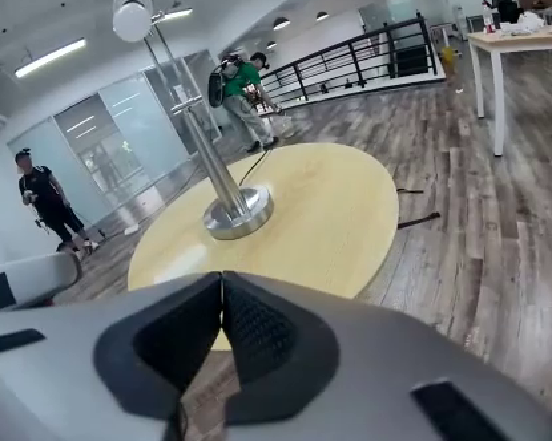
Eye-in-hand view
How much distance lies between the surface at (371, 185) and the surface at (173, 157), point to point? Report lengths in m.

4.855 m

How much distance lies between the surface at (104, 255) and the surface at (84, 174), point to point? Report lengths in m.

2.403 m

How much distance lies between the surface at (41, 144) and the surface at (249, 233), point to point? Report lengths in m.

4.930 m

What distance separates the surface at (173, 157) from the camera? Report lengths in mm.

4211 mm

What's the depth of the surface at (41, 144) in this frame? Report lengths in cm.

204.0 cm

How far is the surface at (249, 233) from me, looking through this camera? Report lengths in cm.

38.2 cm

